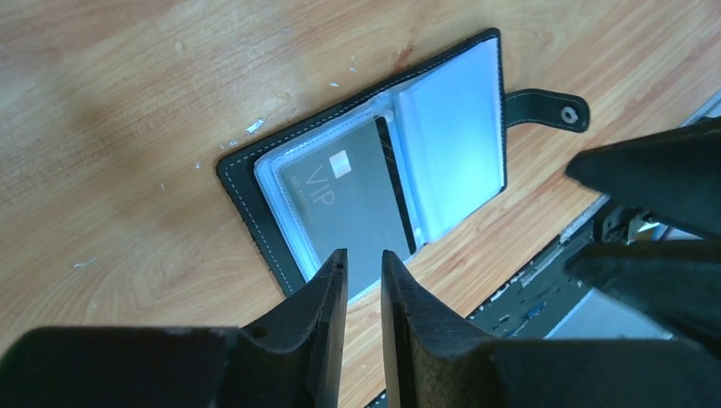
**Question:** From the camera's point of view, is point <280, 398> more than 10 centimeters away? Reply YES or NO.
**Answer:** NO

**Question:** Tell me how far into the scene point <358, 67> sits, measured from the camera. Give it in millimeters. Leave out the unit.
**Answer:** 169

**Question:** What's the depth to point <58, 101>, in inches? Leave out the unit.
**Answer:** 4.7

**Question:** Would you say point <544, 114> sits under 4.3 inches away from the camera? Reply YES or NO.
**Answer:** NO

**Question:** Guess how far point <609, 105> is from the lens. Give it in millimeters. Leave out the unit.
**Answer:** 297

